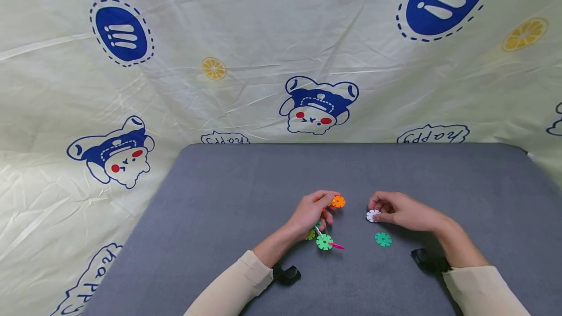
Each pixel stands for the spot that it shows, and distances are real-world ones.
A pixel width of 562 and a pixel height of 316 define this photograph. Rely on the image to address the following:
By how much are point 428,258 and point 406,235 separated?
0.07 metres

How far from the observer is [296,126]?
2.094ft

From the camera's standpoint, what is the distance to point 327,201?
0.45 m

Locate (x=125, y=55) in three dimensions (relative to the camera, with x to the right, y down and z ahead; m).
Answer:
(-0.341, -0.266, 0.501)

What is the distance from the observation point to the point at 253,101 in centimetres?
59.3

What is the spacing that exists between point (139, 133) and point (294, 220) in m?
0.47

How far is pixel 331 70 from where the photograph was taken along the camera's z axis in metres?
0.49

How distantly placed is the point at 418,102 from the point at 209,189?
60.9 centimetres

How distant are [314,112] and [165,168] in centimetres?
51.4

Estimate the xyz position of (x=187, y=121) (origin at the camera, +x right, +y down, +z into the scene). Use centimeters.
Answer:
(-27.1, -13.1, 69.5)

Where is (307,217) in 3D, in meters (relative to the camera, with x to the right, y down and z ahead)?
(0.070, 0.130, 0.419)

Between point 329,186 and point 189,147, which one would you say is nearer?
point 329,186

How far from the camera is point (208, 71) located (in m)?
0.54

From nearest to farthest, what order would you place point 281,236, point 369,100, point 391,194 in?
point 281,236
point 391,194
point 369,100

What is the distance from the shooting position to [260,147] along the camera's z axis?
0.74 meters

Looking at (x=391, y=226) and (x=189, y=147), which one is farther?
(x=189, y=147)

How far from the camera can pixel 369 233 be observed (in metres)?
0.47

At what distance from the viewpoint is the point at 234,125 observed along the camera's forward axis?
2.256 ft

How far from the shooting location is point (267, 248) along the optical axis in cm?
40.3

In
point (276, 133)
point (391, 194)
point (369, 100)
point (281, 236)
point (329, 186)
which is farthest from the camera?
point (276, 133)

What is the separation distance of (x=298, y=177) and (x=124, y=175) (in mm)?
468

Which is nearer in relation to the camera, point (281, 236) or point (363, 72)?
point (281, 236)

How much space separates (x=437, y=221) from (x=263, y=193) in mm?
382
